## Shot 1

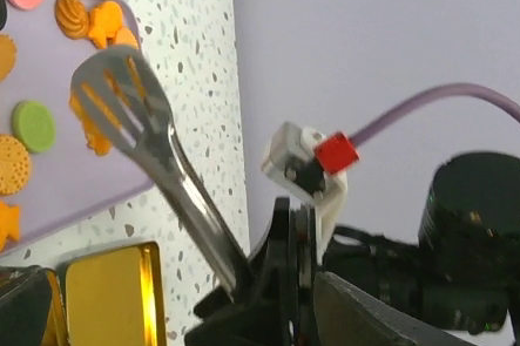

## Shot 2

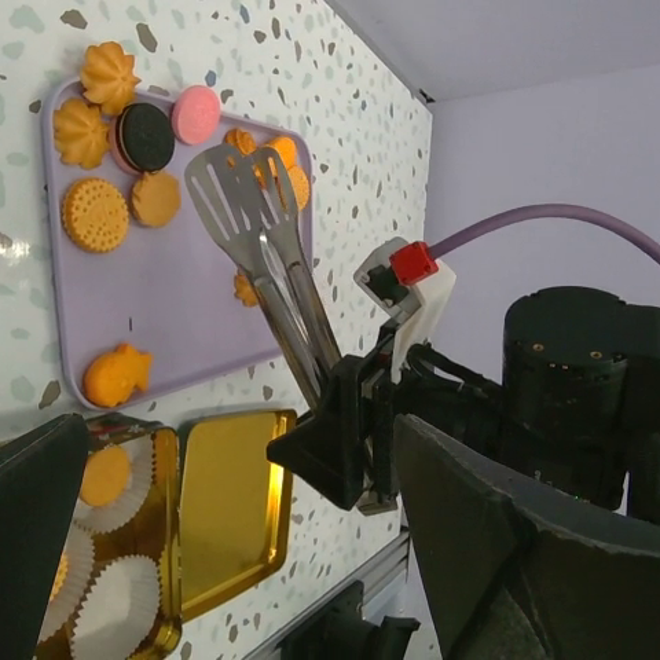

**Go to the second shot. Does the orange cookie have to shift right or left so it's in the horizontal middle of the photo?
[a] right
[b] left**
a

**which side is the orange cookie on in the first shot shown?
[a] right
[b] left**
b

